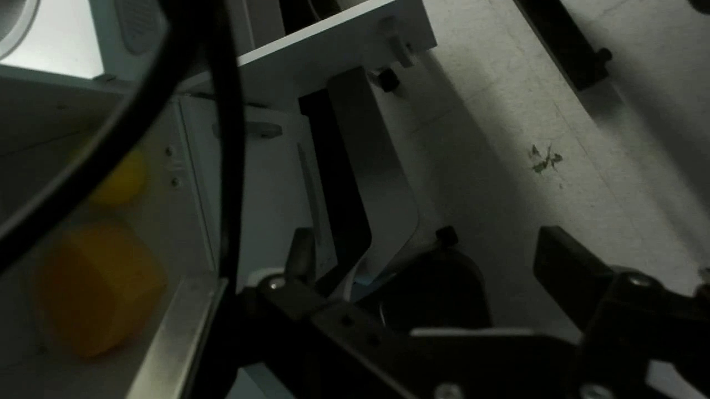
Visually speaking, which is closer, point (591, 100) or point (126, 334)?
point (126, 334)

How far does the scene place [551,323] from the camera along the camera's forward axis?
112.7 centimetres

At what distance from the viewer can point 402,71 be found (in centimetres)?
115.8

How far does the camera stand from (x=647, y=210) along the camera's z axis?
102.6cm

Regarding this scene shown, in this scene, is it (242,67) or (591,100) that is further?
(591,100)

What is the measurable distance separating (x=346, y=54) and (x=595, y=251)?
956mm

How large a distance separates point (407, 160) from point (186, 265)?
868 millimetres

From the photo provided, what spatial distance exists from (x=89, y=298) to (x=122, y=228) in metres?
0.073

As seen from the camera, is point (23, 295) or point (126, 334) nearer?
point (126, 334)

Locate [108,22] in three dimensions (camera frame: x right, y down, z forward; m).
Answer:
(-0.190, -0.137, 0.313)

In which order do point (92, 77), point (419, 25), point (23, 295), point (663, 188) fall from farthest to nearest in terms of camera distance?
point (663, 188) → point (23, 295) → point (419, 25) → point (92, 77)

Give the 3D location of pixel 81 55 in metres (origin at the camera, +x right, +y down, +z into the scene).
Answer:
(-0.208, -0.110, 0.310)

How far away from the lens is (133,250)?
0.408 m

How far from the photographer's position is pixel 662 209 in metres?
1.016

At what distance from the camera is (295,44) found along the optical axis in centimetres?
36.6

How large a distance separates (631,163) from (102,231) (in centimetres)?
113.4

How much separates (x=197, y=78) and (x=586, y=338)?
0.392m

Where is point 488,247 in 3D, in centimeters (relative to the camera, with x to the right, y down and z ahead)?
(38.0, 13.6, 115.1)

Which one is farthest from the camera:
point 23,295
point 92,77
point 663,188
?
point 663,188

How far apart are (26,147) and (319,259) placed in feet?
1.211

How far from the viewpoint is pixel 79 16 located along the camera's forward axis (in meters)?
0.309

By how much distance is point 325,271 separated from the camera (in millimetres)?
613

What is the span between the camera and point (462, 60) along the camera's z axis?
110.6 centimetres
